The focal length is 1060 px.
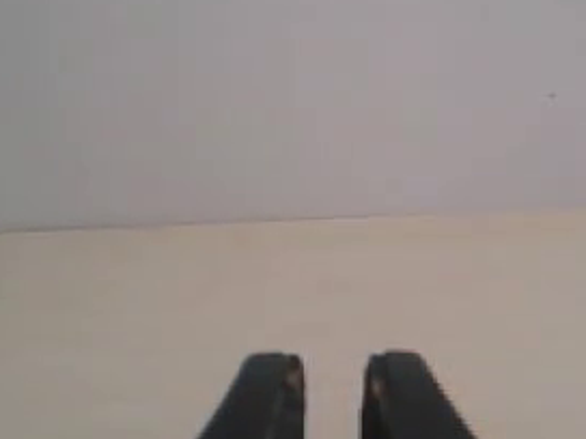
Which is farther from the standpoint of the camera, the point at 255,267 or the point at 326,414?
the point at 255,267

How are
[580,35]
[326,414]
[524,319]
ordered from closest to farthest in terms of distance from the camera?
[326,414] → [524,319] → [580,35]

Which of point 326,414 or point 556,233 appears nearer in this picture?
point 326,414

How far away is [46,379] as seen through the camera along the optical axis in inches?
22.39

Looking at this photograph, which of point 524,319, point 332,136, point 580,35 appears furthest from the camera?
point 332,136

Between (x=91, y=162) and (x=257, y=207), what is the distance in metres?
0.116

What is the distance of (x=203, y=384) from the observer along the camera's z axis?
550 millimetres

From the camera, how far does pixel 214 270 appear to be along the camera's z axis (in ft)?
2.186

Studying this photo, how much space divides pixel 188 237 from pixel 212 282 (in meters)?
0.071

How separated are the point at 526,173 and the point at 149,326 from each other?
259 millimetres

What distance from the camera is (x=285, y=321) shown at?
0.598 metres

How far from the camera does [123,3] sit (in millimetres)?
664

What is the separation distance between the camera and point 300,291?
2.067 feet

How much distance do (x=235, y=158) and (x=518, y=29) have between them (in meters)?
0.202

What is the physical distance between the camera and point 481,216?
0.697 meters

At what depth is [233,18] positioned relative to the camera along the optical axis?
0.658 m

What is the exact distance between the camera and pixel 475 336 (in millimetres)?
562

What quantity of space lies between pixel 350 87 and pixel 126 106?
14.9 cm

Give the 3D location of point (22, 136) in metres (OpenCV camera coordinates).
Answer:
(-0.181, -0.056, 0.719)

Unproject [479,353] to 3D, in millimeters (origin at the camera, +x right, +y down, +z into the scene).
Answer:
(95, 68, 547)

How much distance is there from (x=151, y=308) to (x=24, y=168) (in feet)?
0.547

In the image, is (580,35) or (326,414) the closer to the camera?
(326,414)

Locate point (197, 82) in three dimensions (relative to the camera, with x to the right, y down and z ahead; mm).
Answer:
(-62, -88, 682)
